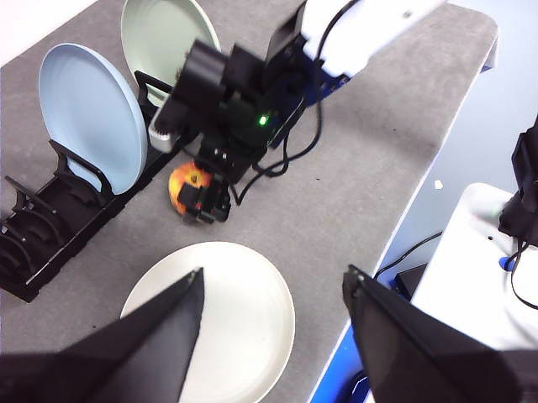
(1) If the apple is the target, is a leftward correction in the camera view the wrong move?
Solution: no
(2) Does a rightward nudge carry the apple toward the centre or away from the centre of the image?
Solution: toward the centre
